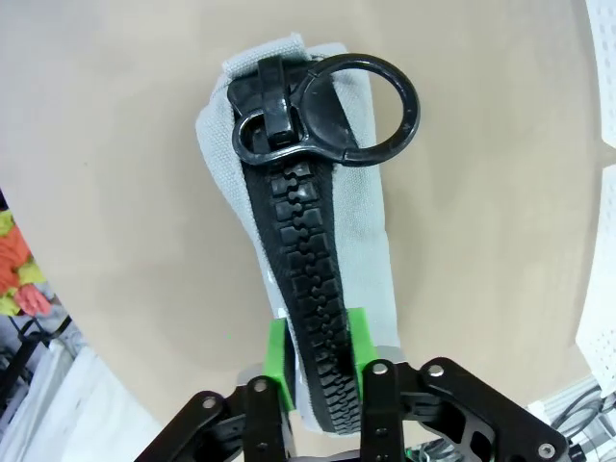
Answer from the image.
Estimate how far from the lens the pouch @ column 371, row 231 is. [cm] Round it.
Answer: Approx. 19 centimeters.
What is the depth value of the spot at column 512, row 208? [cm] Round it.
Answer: Approx. 21 centimeters.
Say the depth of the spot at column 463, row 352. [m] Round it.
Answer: Approx. 0.27 meters.
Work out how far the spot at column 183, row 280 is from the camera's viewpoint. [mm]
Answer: Approx. 222 millimeters.
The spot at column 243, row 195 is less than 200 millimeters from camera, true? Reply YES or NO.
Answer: YES.
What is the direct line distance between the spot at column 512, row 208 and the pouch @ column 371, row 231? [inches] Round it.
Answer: Approx. 4 inches.
